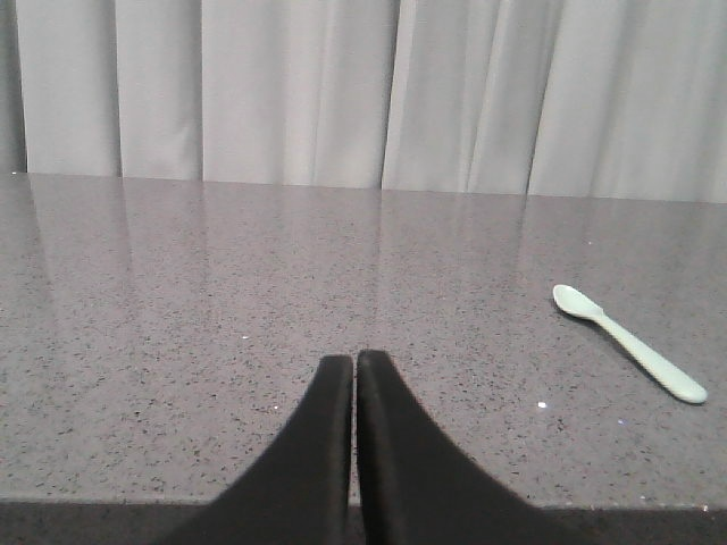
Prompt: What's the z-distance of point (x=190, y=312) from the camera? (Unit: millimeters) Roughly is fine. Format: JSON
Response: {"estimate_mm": 439}

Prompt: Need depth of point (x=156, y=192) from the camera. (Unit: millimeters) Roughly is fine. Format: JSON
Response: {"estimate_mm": 771}

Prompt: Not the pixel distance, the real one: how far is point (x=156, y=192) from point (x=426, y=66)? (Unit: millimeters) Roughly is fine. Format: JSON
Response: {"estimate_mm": 417}

